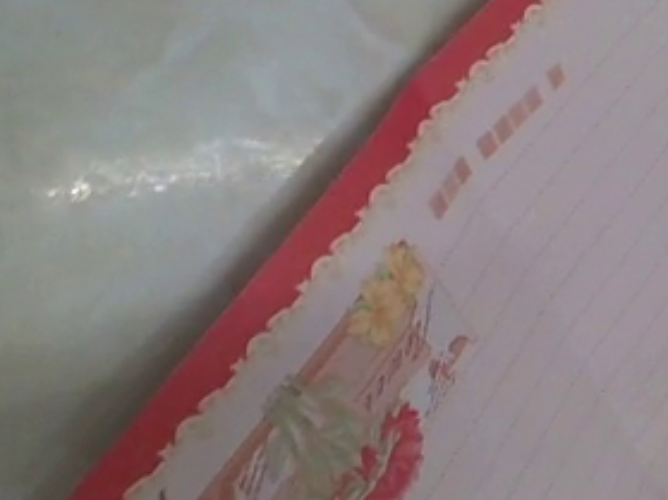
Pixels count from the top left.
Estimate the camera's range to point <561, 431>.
18.5 centimetres
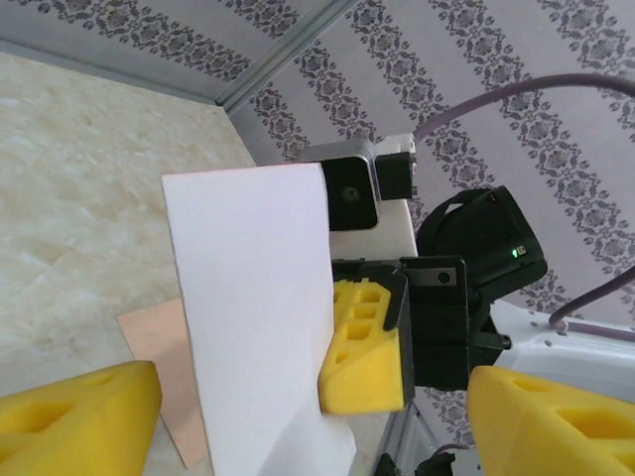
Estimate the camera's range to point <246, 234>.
9.8 centimetres
